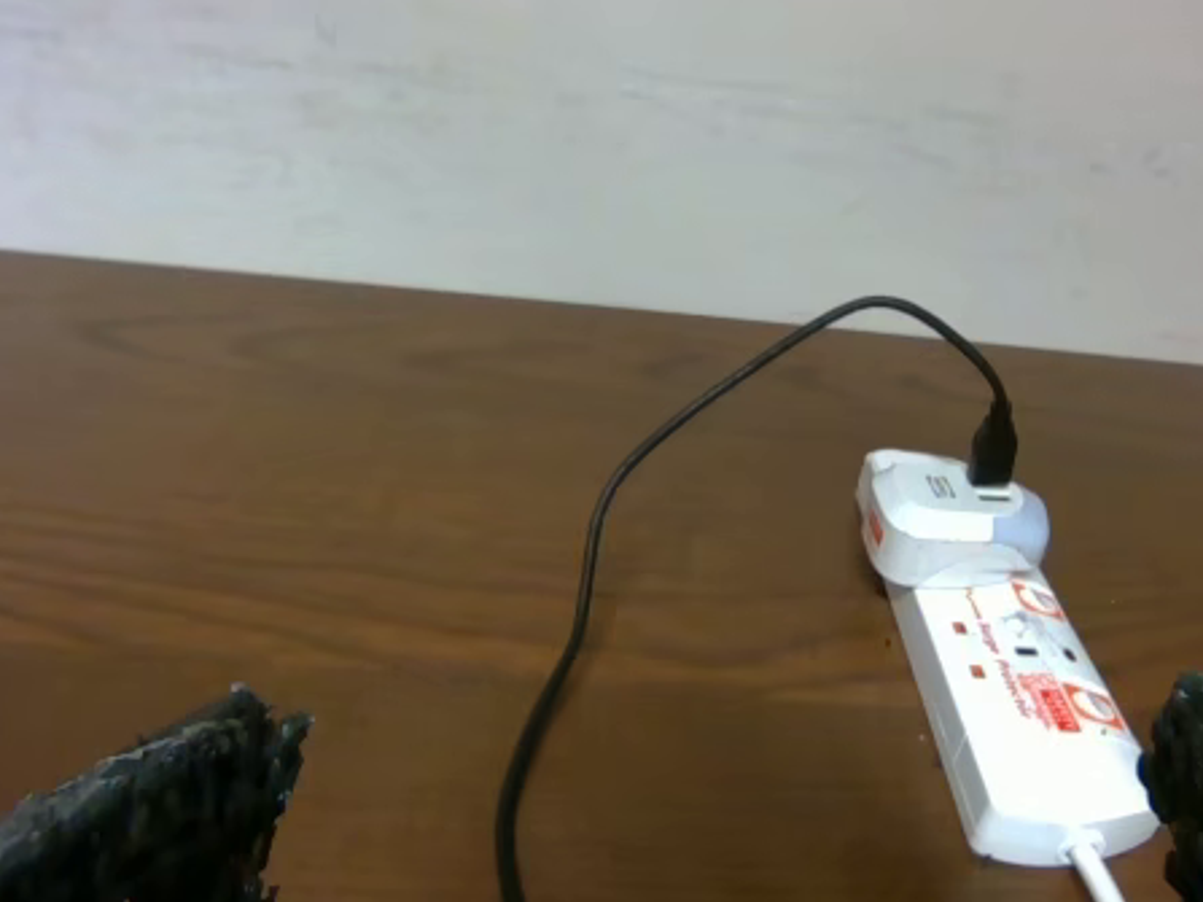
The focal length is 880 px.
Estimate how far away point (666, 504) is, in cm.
42.2
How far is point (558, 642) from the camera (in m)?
0.34
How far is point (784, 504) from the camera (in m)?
0.43
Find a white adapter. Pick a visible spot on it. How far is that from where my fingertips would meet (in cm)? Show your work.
Where the fingertips would meet: pixel (692, 772), depth ≈ 9.5 cm
White adapter: pixel (1034, 736), depth ≈ 28.7 cm
Ahead = object depth - fingertip depth = 28.7 - 9.5 = 19.2 cm
Right of the fingertips ≈ 11.3 cm
Down from the fingertips ≈ 5.9 cm
Total distance = √(ahead² + right² + down²) = √(19.2² + 11.3² + 5.9²) = 23.0 cm
